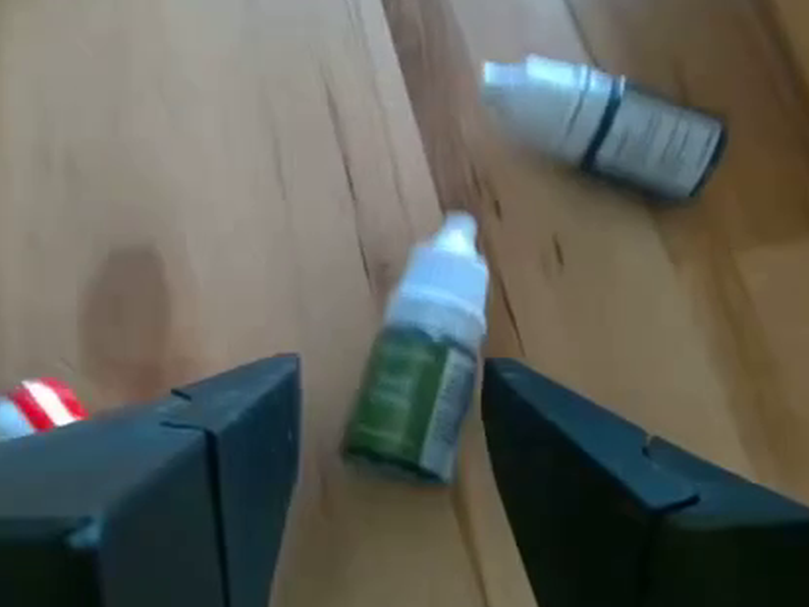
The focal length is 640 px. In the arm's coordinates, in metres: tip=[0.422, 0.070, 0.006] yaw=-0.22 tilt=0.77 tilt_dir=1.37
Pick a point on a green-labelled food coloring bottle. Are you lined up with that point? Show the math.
Green-labelled food coloring bottle: at (421, 380)
Where the gripper would land, going straight down: (401, 384)
Offset right in the image ≈ 0.002 m
Offset up in the image ≈ -0.002 m
Image right, in the arm's axes = (cos(yaw), sin(yaw)) = (cos(-0.22), sin(-0.22)) = (0.976, -0.218)
Image up, in the arm's axes = (-sin(yaw), cos(yaw)) = (0.218, 0.976)
Move = offset right · image right + offset up · image up = 0.002 · (0.976, -0.218) + (-0.002) · (0.218, 0.976) = (0.002, -0.002) m
Target = tip + move = (0.422, 0.070) + (0.002, -0.002) = (0.424, 0.068) m
Length of the move = √(0.002² + (-0.002)²) = 0.003 m
Lined up (within 0.02 m)? 0.003 < 0.02, so yes
